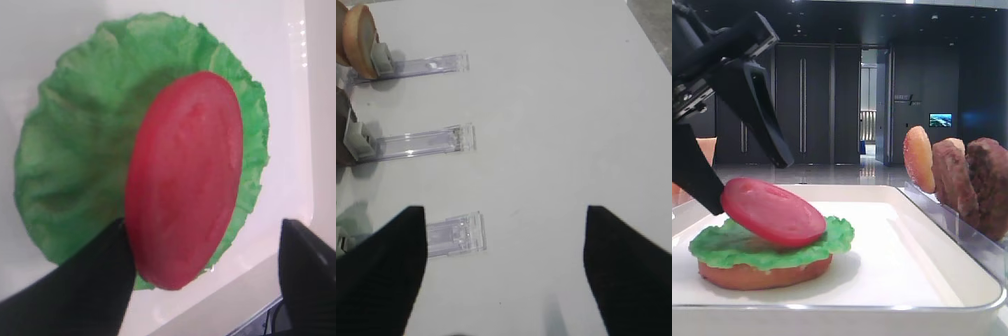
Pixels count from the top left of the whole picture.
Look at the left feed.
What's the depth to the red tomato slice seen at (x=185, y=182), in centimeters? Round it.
I'd estimate 12 centimeters.

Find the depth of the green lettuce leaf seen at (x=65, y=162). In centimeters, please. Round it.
13 centimeters, roughly.

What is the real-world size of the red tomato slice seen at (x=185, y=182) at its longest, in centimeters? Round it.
Best guess, 8 centimeters.

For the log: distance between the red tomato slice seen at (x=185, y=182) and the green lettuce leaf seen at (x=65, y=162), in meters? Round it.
Around 0.05 meters.

